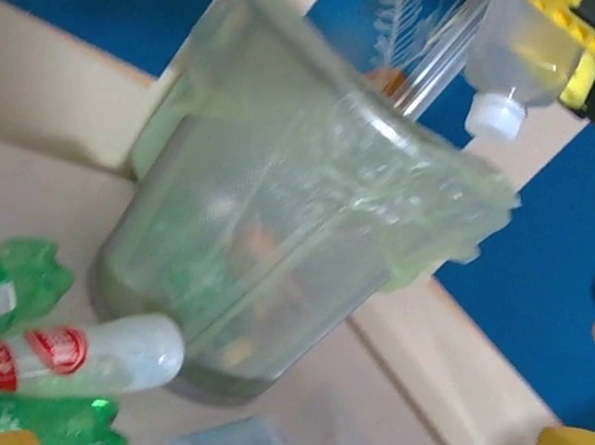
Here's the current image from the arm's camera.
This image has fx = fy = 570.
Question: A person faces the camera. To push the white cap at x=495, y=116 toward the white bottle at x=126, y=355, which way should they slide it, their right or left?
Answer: right

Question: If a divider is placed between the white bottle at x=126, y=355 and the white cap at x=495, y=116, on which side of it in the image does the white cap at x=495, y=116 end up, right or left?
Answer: right

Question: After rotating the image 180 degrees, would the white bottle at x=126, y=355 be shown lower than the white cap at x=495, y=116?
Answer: no

